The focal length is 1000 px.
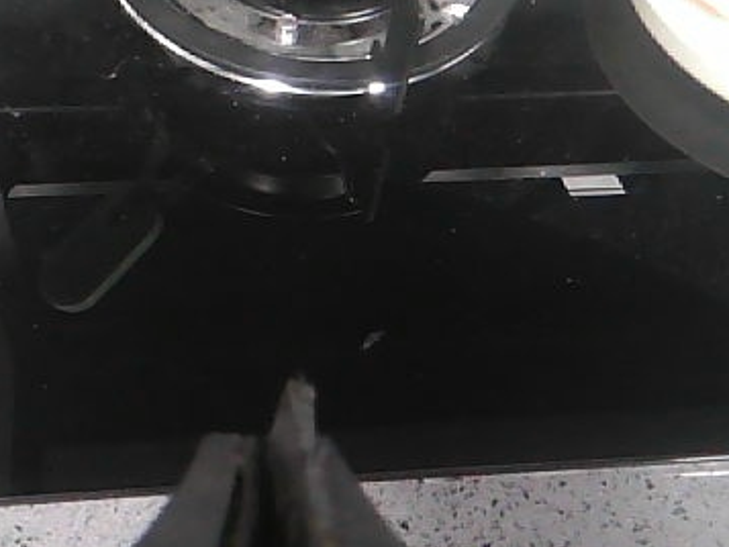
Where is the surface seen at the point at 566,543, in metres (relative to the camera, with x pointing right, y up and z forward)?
(0.060, -0.080, 0.305)

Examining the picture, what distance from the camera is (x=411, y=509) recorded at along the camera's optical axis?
302 millimetres

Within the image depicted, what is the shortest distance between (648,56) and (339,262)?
0.166m

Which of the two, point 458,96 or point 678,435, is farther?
point 458,96

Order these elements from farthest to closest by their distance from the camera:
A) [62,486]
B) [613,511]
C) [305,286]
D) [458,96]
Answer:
1. [458,96]
2. [305,286]
3. [613,511]
4. [62,486]

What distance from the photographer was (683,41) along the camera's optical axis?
398 mm

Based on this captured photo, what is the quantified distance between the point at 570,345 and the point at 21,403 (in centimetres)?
17.8

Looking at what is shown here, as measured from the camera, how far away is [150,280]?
0.330 m

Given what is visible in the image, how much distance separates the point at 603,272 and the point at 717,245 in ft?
0.148

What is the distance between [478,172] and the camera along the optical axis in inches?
14.73

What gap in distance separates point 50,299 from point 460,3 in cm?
20.2

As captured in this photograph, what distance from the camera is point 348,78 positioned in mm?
379

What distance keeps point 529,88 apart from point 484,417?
0.478 ft

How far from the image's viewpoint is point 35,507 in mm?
285

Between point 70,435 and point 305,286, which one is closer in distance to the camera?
point 70,435

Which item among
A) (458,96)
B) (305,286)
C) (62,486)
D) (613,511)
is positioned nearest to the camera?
(62,486)

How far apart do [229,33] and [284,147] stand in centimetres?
5.2

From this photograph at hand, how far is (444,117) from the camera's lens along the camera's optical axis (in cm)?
38.6

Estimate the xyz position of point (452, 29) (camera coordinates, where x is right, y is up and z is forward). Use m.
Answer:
(0.034, 0.096, 0.399)

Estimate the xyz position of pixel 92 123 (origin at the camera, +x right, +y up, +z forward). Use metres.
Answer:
(-0.100, 0.056, 0.364)

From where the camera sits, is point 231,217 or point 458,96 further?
point 458,96

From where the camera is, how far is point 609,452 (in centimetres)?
31.9

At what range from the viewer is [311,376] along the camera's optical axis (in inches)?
12.53
